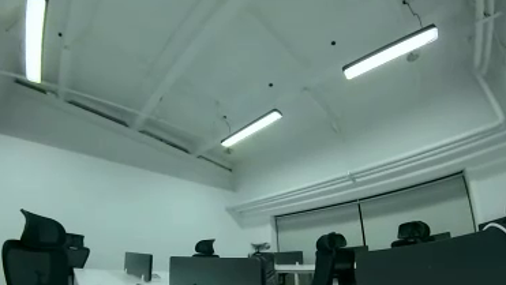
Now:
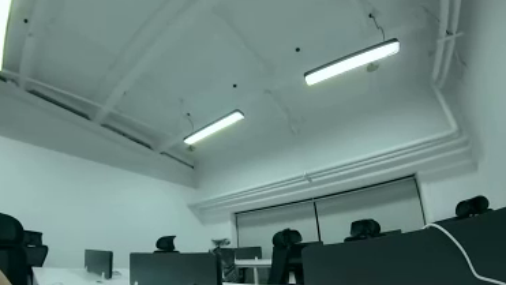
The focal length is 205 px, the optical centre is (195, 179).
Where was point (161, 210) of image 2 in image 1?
[200, 214]
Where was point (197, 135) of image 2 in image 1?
[234, 137]
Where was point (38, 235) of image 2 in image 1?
[80, 237]
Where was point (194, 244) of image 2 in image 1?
[234, 248]
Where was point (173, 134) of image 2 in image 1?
[211, 137]
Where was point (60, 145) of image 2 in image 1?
[100, 151]
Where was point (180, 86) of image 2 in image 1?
[215, 89]
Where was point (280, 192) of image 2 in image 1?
[322, 194]
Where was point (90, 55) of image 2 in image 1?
[125, 63]
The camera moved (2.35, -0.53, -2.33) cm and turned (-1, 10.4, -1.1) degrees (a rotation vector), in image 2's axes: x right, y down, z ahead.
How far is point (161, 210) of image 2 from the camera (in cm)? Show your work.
In image 1: (200, 214)
Lens distortion: small
With the camera's turn undone = (200, 214) rotated by (1, -10.4, 1.1) degrees = (162, 210)
Shift in x = 162 - 161 = 1 px, too small to triangulate
Estimated depth ≈ 416.1 cm
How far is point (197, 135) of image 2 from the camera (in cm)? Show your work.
In image 1: (234, 137)
Lens distortion: small
With the camera's turn undone = (234, 137) rotated by (1, -10.4, 1.1) degrees = (197, 134)
Shift in y = 134 - 135 = -1 px, too small to triangulate
Estimated depth ≈ 321.0 cm
